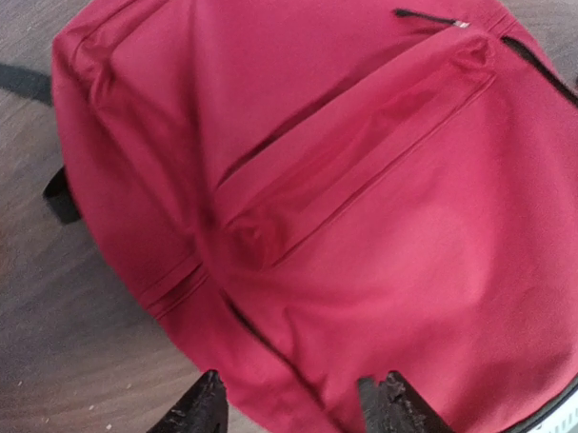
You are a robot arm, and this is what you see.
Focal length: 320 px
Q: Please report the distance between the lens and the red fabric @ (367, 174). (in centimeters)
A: It's about 17.2 cm away.
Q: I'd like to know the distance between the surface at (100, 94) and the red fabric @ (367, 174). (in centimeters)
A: Looks like 18.3 cm.
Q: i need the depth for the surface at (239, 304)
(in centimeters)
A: Roughly 17.9 cm from the viewpoint.
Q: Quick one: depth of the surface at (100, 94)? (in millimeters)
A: That's 184 mm.
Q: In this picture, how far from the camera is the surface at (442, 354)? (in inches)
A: That's 6.3 in.
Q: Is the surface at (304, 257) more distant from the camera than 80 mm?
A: yes
